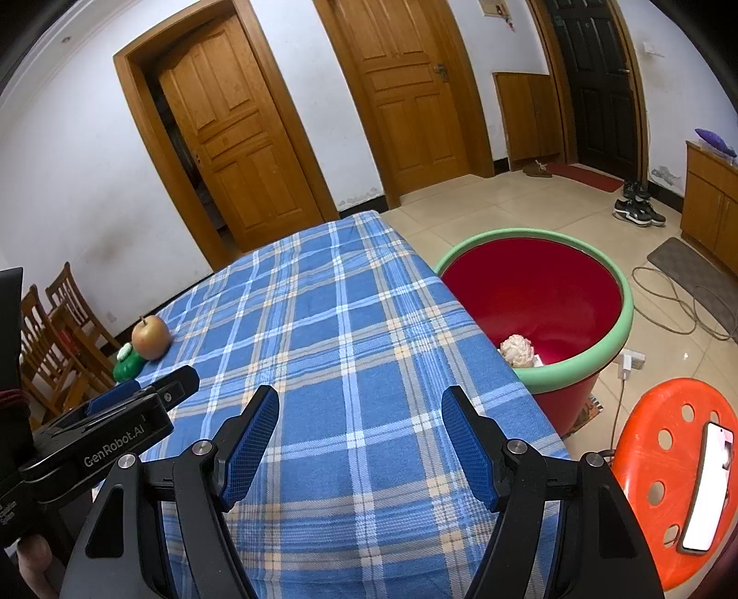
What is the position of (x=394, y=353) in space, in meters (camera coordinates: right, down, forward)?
(0.026, 0.031, 0.236)

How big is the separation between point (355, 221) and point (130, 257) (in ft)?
6.593

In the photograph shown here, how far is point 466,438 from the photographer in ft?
0.277

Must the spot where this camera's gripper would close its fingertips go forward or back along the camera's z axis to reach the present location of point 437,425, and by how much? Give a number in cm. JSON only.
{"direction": "forward", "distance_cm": 4.7}

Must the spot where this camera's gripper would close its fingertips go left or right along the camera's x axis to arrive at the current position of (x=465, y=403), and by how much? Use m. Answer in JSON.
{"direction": "right", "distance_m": 0.036}

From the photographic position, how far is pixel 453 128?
186.9cm

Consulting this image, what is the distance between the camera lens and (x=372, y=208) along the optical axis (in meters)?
1.913

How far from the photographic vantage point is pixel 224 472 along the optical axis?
0.209 ft

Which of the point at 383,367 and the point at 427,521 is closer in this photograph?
the point at 427,521

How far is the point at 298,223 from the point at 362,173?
0.637m

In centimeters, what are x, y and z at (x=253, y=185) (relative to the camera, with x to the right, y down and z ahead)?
(-81.8, -97.5, 187.2)

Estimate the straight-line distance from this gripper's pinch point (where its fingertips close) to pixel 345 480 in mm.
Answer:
81

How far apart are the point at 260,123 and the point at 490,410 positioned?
83.24 inches

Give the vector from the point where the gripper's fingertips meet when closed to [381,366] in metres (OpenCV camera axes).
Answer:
(0.014, 0.005, 0.101)

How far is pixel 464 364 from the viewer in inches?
8.05

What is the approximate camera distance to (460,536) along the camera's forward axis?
0.381 feet

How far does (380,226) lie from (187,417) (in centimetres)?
37.4

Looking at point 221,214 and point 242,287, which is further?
point 221,214

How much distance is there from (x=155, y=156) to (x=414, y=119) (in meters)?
1.851

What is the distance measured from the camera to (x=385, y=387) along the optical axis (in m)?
0.214

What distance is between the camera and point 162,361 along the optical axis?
35.5 cm

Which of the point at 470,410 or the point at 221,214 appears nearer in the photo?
the point at 470,410

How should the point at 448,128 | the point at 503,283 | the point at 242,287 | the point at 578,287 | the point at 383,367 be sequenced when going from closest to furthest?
the point at 383,367 < the point at 578,287 < the point at 503,283 < the point at 242,287 < the point at 448,128

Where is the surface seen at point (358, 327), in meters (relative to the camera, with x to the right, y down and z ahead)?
(-0.004, 0.012, 0.274)

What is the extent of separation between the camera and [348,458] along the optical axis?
0.583 ft

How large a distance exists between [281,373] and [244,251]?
7.445 feet

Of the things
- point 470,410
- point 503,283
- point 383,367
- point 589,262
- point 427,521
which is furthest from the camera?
point 503,283
